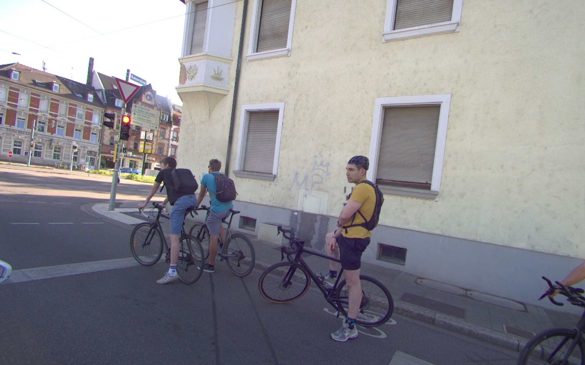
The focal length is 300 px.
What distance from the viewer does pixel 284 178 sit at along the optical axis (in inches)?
316

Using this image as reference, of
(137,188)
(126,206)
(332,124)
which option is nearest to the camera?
(332,124)

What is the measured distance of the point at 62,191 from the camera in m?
14.0

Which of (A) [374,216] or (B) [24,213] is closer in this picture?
(A) [374,216]

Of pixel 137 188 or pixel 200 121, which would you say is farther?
pixel 137 188

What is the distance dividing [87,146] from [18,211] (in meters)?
53.8

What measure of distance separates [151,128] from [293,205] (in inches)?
258

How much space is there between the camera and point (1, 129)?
141 feet

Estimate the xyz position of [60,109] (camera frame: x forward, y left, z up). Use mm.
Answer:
(48956, 38058, 12746)

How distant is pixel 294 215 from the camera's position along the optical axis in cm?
771

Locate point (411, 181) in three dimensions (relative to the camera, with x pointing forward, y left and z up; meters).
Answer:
(6.51, -2.54, 0.19)

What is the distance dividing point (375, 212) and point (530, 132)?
13.6 ft

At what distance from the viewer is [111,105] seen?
182 ft

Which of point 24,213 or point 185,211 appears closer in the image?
point 185,211

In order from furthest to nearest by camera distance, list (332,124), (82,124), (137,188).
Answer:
(82,124)
(137,188)
(332,124)

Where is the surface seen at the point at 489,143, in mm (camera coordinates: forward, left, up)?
(5670, -3691, 866)

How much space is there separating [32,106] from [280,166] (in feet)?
183

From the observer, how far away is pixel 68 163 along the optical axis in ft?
166

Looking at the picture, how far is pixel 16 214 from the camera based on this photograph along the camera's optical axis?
7520 mm

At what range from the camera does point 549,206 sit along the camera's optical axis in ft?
17.0

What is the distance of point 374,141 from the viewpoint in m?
6.79

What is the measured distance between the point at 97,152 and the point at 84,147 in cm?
221

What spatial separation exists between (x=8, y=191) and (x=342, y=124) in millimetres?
12861
